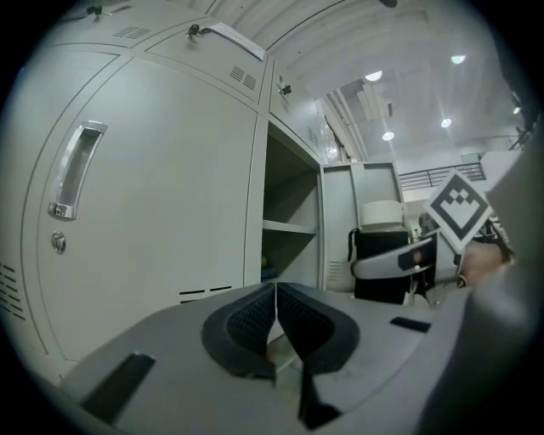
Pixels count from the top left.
Estimate how far from the lens point [208, 144] is. Report lengths in inches. Round it.
Answer:
6
Check which of point [291, 130] and point [381, 218] is farther from the camera.
Answer:
point [291, 130]
I'd like the distance from the camera to point [329, 301]. Report lengths in inches. Round it.
Answer:
3
At what distance from the camera does point [222, 204] appear in inches? Round it.
Answer:
6
For this image, is the camera closer to point [240, 151] or not, when compared with point [174, 148]? Reply YES or NO.
Answer:
NO
Please estimate how far point [174, 148] lies from point [208, 144]. Report lengths in inches. Round it.
Answer:
2
